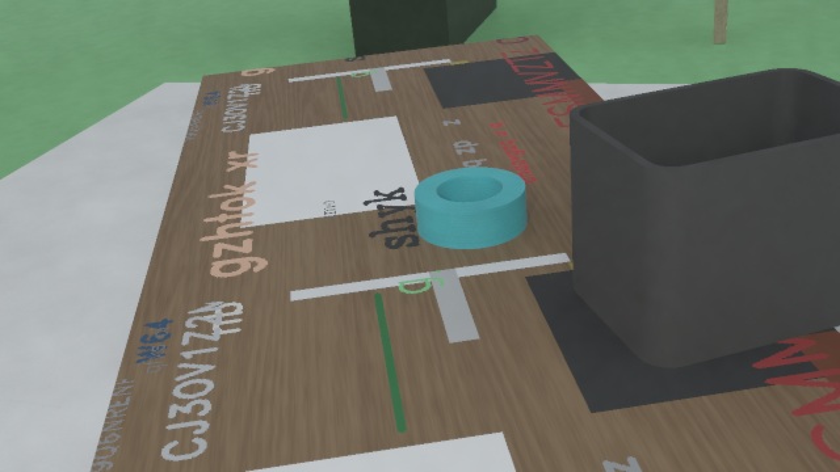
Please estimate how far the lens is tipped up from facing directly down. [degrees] 64°
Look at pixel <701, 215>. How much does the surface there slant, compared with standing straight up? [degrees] 0°
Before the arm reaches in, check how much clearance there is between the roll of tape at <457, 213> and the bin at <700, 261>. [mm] 48 millimeters
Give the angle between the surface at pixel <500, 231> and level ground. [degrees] 90°
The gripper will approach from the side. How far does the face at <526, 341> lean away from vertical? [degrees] 90°
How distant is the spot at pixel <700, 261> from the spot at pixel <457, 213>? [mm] 135 millimeters
